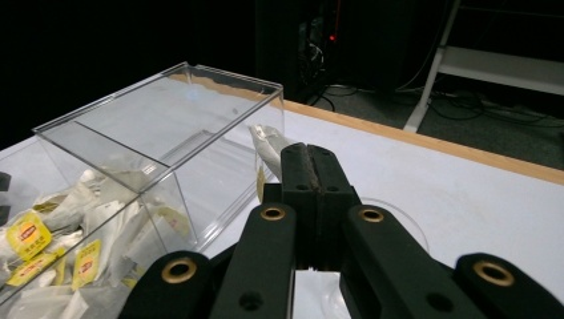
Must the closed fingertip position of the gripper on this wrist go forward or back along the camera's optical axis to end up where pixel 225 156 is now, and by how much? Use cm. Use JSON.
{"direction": "forward", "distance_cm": 15.3}

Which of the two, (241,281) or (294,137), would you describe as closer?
(241,281)

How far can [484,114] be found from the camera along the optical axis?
1714 mm

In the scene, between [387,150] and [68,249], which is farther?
[387,150]

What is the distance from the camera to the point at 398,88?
6.194ft

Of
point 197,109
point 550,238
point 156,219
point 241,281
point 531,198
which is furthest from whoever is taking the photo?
point 197,109

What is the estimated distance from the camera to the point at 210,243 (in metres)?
0.292

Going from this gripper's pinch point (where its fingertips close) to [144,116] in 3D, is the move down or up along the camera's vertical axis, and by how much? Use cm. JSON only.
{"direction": "up", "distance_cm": 5.9}

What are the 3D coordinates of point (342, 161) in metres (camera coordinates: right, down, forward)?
(0.082, 0.003, 0.387)

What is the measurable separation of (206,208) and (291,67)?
4.553 feet

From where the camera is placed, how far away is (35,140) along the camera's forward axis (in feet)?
1.457

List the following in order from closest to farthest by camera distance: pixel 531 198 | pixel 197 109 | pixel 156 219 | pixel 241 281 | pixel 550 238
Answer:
1. pixel 241 281
2. pixel 156 219
3. pixel 550 238
4. pixel 531 198
5. pixel 197 109

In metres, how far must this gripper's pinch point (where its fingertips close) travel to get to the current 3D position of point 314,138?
0.322

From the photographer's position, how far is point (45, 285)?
0.667ft

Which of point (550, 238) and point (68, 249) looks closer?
point (68, 249)

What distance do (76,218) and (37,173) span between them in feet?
0.702

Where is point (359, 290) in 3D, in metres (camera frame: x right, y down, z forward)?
(0.019, 0.032, 0.070)

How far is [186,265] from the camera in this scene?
58 mm

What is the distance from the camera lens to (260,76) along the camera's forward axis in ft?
5.077

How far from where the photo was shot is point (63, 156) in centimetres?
27.6

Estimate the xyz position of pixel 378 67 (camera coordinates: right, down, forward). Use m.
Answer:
(0.541, -0.515, 1.610)

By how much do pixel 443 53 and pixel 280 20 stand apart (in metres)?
0.890

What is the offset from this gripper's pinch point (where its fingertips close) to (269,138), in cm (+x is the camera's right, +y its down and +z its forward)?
(-1.5, -1.6, 2.7)

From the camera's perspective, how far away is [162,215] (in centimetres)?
22.4

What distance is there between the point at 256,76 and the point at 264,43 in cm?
18.1

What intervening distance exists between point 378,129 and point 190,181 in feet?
1.089

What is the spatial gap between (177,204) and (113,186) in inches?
2.15
